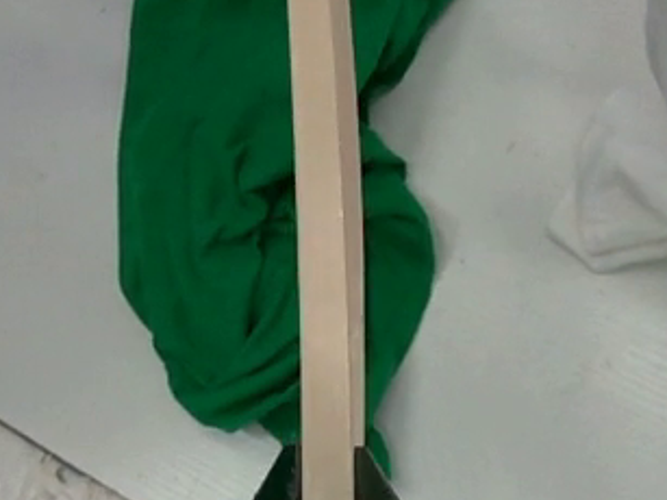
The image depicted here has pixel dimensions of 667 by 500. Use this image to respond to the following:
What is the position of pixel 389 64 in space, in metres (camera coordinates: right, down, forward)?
(0.032, -0.102, 0.487)

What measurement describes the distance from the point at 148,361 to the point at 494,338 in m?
0.202

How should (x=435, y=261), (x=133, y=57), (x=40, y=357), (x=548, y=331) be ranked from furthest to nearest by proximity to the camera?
(x=133, y=57) > (x=40, y=357) > (x=435, y=261) > (x=548, y=331)

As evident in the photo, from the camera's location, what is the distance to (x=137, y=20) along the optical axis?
57.0 centimetres

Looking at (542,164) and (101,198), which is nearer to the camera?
(542,164)

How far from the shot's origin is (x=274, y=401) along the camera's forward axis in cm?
43.9

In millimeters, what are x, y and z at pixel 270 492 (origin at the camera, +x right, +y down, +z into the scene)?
(-9, 33, 115)

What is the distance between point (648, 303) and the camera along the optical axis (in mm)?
418

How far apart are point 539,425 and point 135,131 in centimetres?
30.5

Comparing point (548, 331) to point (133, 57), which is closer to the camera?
point (548, 331)

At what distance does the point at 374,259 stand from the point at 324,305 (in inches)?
13.46

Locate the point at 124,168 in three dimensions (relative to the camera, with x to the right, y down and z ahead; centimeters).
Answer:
(-13.0, -5.0, 54.2)

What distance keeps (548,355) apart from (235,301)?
16.4 centimetres

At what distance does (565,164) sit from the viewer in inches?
17.94

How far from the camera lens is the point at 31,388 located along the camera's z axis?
520 millimetres

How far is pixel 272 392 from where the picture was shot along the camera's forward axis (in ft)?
1.452

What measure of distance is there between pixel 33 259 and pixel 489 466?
0.318m

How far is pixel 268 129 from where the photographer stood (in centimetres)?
44.9

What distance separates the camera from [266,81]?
45.9 centimetres

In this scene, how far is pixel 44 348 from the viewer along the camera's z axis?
52.6 cm

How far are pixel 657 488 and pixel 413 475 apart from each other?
11.7 centimetres

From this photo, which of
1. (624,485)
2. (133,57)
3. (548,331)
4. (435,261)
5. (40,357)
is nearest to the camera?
(624,485)
